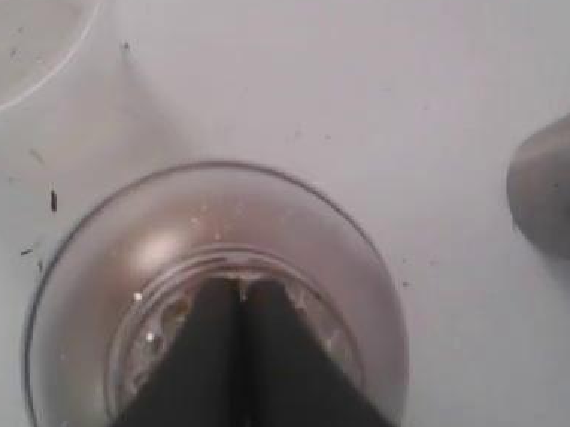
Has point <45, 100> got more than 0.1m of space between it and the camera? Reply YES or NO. YES.
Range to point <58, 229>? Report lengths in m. 0.274
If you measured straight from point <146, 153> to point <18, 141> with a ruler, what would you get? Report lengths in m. 0.049
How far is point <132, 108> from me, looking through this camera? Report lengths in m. 0.279
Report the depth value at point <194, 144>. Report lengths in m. 0.282
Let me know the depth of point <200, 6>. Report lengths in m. 0.285
